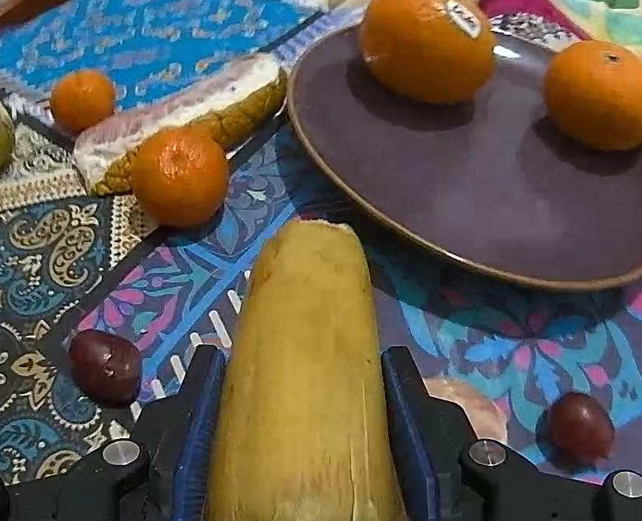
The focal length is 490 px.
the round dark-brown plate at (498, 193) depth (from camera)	19.8cm.
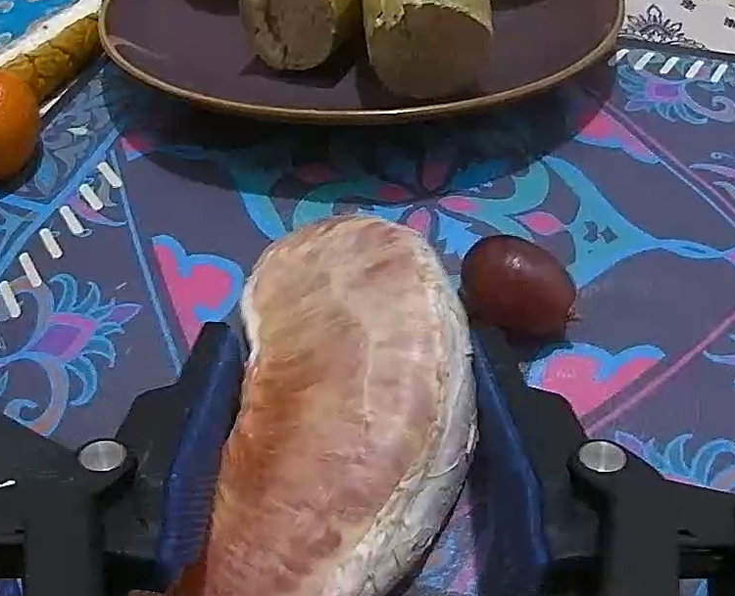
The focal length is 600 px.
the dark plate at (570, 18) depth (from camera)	18.8cm.
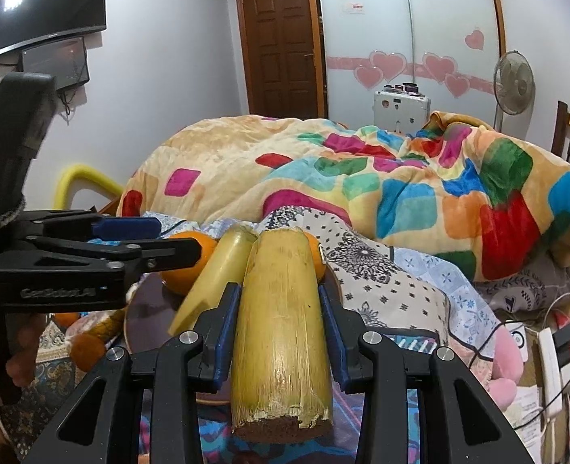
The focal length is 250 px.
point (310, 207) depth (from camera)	39.0cm.
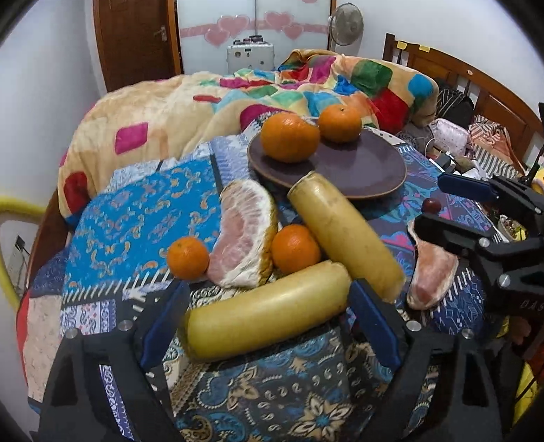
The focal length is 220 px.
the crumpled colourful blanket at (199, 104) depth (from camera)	46.3cm.
